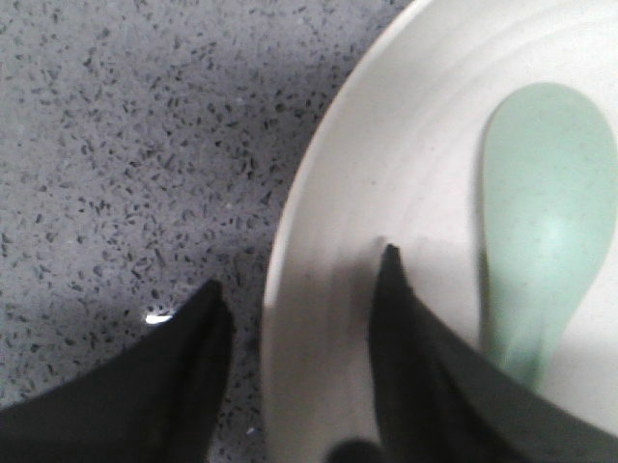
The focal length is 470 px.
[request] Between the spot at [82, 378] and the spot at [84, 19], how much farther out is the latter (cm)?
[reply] 6 cm, approximately.
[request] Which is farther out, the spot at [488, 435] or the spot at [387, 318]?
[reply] The spot at [387, 318] is farther.
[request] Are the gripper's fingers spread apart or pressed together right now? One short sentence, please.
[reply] The gripper's fingers are spread apart.
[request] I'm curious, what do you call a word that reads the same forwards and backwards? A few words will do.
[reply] A palindrome
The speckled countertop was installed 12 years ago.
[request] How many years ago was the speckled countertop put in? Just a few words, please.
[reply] 12 years ago
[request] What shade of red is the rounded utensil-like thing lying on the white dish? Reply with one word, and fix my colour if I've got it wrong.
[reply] Green
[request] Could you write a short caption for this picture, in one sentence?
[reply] Dark gripper fingers reach toward a pale dish on a speckled grey surface.
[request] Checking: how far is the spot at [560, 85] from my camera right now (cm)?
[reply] Around 13 cm.
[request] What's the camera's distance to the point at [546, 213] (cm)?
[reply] Around 13 cm.
